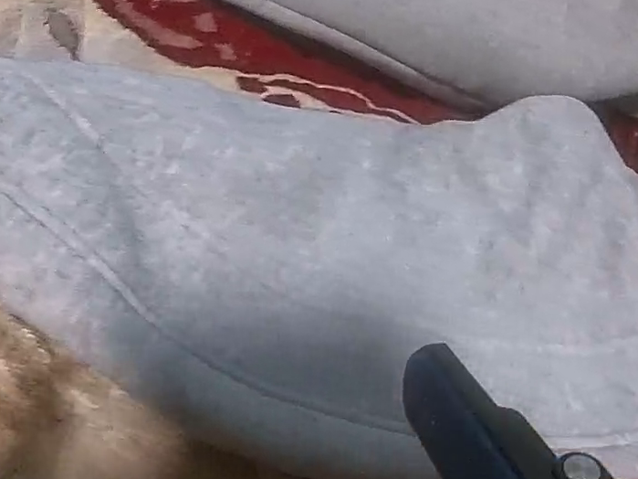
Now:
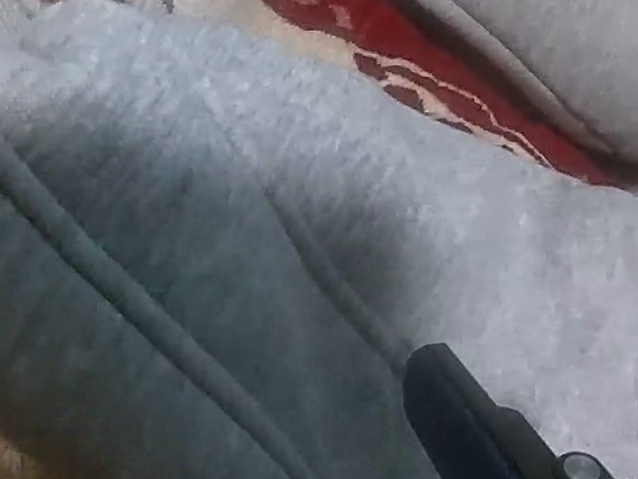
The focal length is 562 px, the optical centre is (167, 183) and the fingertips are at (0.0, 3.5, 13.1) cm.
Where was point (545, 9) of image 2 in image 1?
[380, 1]
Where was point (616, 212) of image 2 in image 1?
[445, 137]
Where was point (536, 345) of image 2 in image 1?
[371, 244]
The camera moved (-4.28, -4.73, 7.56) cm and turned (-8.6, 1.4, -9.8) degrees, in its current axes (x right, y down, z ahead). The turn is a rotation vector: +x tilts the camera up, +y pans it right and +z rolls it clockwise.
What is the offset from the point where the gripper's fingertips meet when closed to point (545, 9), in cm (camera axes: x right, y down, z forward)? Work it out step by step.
In image 1: (380, 1)
Lens distortion: too large to triangulate
Depth ≈ 22.6 cm
Right of the camera ≈ 19.0 cm
Down from the camera ≈ -8.7 cm
Offset = (right, down, depth) − fingertips = (19.0, -8.7, 22.6) − (0.0, 3.5, 13.1) = (19.0, -12.2, 9.5) cm
Would closing now pinch that exact spot? no
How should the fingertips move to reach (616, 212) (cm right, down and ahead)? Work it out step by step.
In image 1: (445, 137)
Lens distortion: too large to triangulate
Depth ≈ 16.8 cm
Right of the camera ≈ 17.6 cm
Down from the camera ≈ 1.1 cm
Offset = (right, down, depth) − fingertips = (17.6, 1.1, 16.8) − (0.0, 3.5, 13.1) = (17.6, -2.4, 3.7) cm
Would closing now pinch that exact spot? no
